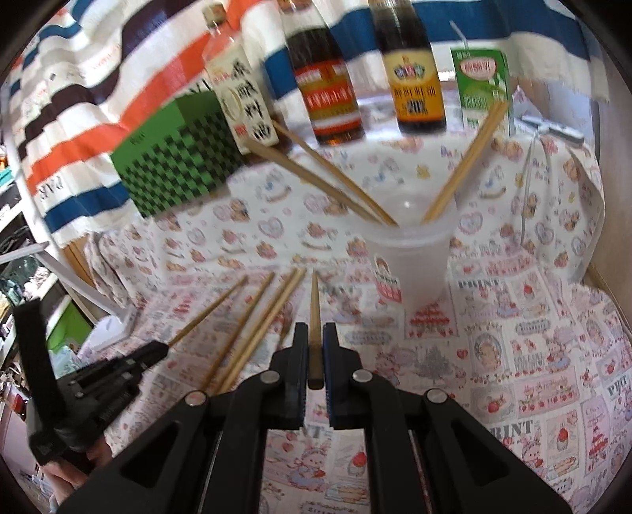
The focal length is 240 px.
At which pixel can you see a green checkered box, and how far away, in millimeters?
[178,166], 250 millimeters

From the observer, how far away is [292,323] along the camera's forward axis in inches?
10.43

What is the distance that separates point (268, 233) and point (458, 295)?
0.833 feet

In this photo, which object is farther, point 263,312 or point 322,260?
point 322,260

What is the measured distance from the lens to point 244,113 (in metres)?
0.244

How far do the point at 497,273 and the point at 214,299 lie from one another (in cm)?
38.7

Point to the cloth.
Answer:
[533,356]

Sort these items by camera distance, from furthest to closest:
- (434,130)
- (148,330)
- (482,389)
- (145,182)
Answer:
(148,330)
(145,182)
(434,130)
(482,389)

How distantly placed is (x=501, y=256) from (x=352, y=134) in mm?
241

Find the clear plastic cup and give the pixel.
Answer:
(411, 265)

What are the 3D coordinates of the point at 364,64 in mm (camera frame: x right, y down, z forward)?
(60, -242, 209)

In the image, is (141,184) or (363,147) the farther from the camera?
(141,184)

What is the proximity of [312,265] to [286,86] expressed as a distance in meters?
0.249

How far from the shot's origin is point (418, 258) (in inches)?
7.23

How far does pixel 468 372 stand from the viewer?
0.160 metres

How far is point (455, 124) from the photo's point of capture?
231mm

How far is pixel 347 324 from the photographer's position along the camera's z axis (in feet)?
0.798

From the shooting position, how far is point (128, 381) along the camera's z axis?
0.122 meters

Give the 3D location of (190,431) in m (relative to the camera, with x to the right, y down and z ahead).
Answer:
(-0.033, 0.044, 0.047)

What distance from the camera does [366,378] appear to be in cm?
7.4

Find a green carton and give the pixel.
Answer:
[482,79]
